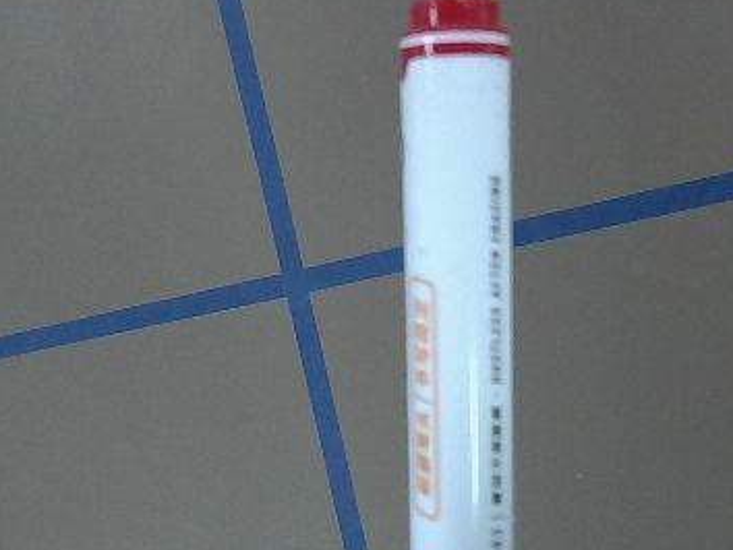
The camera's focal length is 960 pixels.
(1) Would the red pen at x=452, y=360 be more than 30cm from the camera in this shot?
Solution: no
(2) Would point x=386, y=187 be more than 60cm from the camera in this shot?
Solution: no
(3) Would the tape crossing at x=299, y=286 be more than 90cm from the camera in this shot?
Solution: no
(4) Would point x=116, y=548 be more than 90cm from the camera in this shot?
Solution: no
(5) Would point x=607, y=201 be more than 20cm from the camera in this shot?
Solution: yes
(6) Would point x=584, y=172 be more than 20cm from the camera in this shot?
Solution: yes
